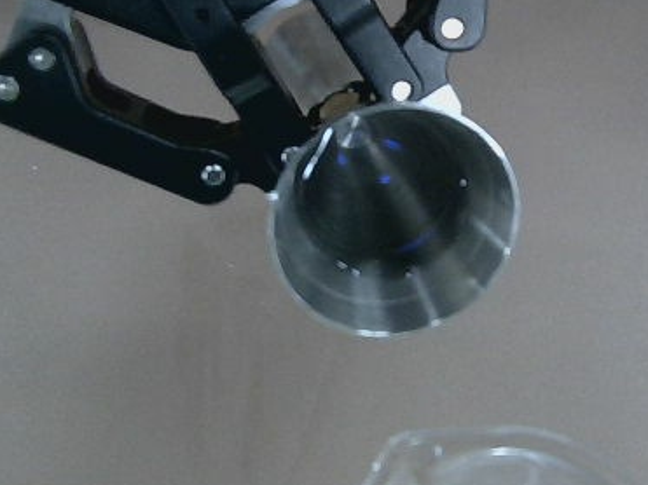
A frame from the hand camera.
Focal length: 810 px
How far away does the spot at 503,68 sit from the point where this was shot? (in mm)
The depth is 361 mm.
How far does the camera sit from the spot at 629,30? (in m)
Roughly 0.355 m.
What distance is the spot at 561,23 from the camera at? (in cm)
I'd say 35.6 cm.
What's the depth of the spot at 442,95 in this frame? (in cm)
The spot at 442,95 sits about 19.6 cm away.
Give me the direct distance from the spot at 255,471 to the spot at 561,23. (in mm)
Looks like 258 mm.
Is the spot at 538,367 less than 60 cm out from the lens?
yep
